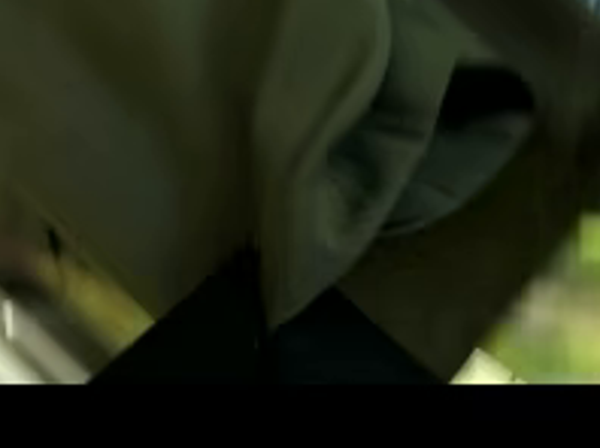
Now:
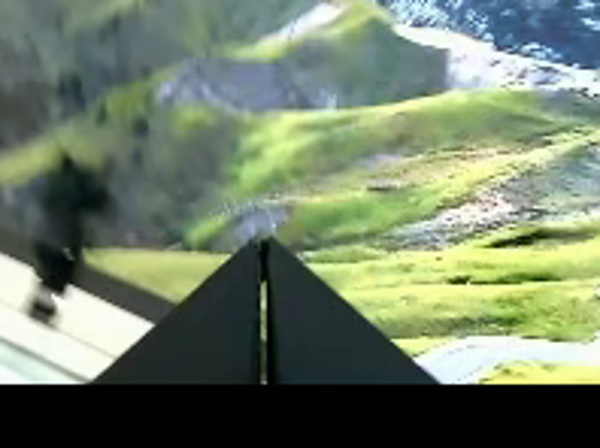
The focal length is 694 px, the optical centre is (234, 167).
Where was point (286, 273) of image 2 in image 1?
on the gripper
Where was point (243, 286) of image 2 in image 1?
on the gripper
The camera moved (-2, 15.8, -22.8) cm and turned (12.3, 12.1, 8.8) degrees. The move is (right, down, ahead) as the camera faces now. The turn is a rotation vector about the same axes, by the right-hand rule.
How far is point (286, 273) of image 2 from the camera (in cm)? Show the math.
In image 1: it moves with the camera, so can't triangulate
Depth by eye ≈ 14.3 cm
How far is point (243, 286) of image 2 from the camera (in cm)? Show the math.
In image 1: it moves with the camera, so can't triangulate
Depth by eye ≈ 13.7 cm
